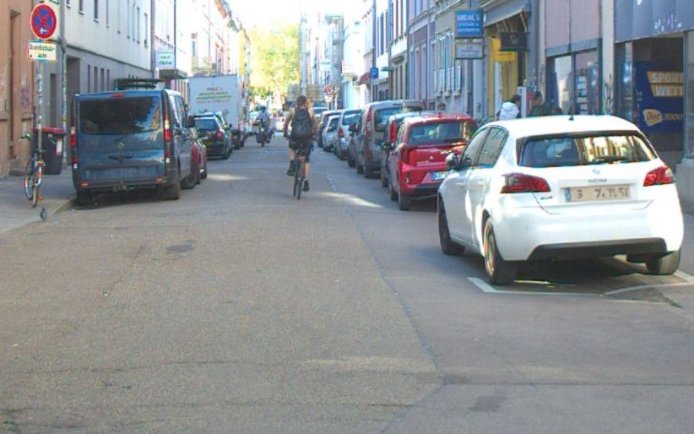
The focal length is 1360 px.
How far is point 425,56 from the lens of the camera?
54.8 m

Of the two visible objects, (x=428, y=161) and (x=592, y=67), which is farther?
(x=592, y=67)

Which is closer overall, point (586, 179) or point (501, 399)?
point (501, 399)

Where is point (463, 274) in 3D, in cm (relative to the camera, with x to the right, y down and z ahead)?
(111, 52, 1317)

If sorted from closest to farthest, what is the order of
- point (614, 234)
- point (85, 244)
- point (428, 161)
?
point (614, 234) → point (85, 244) → point (428, 161)

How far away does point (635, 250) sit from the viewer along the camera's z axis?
12564 millimetres

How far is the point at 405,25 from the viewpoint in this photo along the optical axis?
209ft

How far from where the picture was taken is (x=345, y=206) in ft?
70.5

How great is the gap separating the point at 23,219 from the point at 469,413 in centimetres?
1400

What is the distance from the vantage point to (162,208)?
69.6ft

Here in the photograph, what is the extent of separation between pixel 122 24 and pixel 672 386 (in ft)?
151

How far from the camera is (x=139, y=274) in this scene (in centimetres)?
1281

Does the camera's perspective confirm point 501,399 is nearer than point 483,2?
Yes

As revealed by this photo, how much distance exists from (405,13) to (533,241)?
51.9 m

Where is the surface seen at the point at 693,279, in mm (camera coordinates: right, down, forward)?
(3109, 525, 12394)

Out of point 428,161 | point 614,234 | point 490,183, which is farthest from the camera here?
point 428,161

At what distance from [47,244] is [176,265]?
2657mm

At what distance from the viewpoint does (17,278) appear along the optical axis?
12.5 m

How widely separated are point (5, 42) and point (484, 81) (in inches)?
609

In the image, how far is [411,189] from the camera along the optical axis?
22.5 metres

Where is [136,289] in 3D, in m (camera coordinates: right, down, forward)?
(-1.82, 0.59, 11.82)

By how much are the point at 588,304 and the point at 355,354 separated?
9.95 ft

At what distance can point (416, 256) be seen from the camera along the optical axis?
14736 mm
